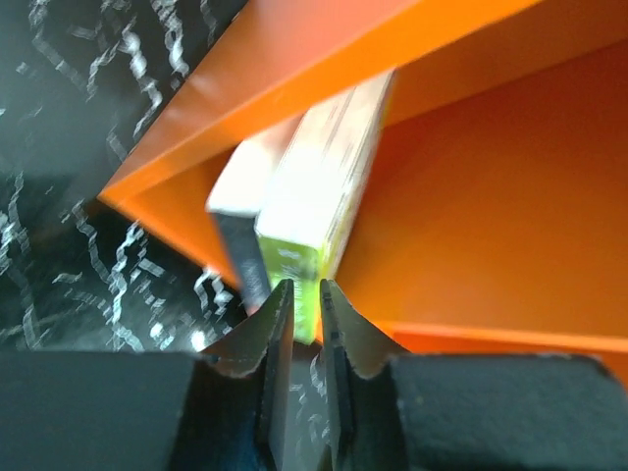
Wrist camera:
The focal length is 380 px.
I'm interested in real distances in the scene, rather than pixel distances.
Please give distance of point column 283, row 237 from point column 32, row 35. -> 23.8 cm
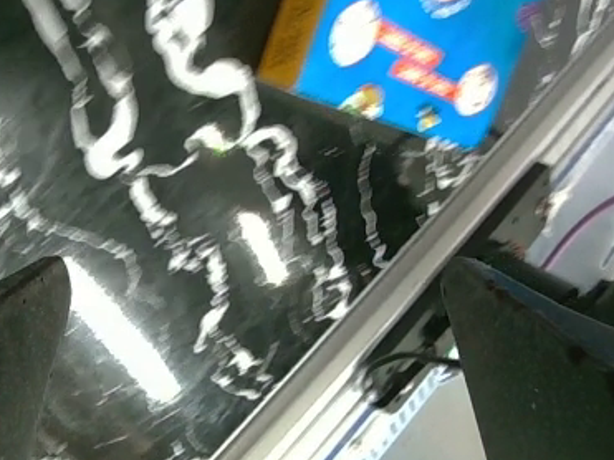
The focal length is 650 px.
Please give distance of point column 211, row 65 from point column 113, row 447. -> 15.9 cm
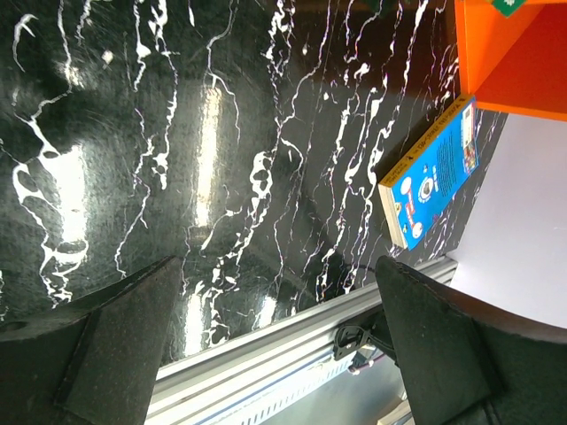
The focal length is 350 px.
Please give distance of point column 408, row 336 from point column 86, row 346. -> 9.1 cm
